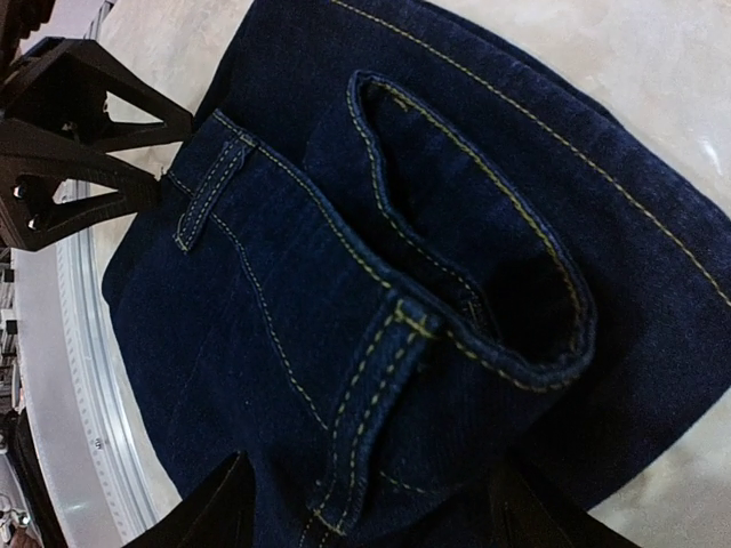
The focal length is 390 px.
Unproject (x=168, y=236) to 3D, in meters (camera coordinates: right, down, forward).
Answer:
(-0.098, -0.018, 0.175)

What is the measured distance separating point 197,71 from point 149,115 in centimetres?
6.1

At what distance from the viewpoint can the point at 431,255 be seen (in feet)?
0.355

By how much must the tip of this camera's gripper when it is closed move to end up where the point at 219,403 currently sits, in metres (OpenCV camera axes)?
(-0.059, -0.001, 0.047)

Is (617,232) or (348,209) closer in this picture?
(617,232)

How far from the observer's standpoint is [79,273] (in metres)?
0.320

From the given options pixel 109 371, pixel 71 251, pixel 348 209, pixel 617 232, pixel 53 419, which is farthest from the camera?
pixel 53 419

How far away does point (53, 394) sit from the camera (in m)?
0.387

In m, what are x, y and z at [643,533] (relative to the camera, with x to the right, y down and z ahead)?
(0.098, 0.092, 0.092)

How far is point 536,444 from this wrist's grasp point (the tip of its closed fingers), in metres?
0.046

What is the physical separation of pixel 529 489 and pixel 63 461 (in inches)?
23.60

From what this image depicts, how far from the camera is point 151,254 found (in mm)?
183

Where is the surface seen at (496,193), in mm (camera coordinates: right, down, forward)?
(37, -23, 107)

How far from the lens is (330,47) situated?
14.5 centimetres

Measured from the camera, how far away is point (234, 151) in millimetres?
157

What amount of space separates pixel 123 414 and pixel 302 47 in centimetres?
29.6

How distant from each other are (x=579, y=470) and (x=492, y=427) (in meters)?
0.054

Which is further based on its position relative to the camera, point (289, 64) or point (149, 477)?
point (149, 477)

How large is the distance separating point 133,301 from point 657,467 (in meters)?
0.252

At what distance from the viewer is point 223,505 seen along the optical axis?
70 mm

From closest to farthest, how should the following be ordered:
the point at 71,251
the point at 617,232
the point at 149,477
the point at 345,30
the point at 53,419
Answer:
the point at 617,232 < the point at 345,30 < the point at 149,477 < the point at 71,251 < the point at 53,419

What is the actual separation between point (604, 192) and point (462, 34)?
0.075 meters

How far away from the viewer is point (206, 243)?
6.34 inches

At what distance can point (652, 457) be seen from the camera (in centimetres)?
7.9

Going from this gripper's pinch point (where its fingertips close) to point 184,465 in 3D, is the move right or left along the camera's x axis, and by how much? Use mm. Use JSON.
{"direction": "left", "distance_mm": 84}

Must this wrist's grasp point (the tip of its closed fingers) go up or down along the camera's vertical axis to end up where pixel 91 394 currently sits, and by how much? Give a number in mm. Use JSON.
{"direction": "down", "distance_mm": 65}
